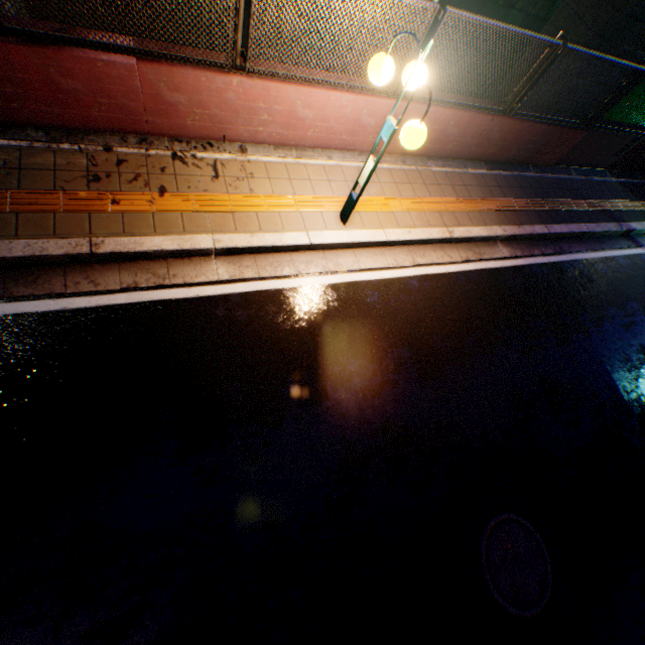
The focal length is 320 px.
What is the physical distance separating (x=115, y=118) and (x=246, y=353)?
3636mm

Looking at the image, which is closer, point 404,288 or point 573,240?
point 404,288

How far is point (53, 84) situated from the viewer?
3814 mm

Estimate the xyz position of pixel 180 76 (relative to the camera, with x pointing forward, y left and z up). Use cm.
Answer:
(409, 180, 313)

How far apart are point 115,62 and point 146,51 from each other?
0.40 m

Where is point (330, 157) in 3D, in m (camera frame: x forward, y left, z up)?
(5.74, -0.13, 2.93)

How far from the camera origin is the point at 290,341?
4.30 metres

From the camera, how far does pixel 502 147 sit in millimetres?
6973

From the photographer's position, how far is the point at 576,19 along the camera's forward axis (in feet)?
23.9

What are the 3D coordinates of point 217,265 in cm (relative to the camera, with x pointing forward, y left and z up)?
(441, 144, 78)

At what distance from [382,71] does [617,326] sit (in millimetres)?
6896

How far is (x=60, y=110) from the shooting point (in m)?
4.07

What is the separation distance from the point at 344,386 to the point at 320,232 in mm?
2367

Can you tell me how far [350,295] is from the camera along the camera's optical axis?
491cm

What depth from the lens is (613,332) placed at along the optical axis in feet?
21.4

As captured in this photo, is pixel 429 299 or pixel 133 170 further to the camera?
pixel 429 299

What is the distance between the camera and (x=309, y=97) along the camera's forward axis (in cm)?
480

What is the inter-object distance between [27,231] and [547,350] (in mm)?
7772

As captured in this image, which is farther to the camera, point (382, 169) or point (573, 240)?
point (573, 240)

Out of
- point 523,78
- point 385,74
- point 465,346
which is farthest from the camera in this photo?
point 523,78

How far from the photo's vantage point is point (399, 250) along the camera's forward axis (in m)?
5.61

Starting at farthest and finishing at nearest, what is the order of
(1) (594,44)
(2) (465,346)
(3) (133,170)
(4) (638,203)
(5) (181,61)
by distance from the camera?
(4) (638,203)
(1) (594,44)
(2) (465,346)
(3) (133,170)
(5) (181,61)

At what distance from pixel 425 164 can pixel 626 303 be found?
5386 mm
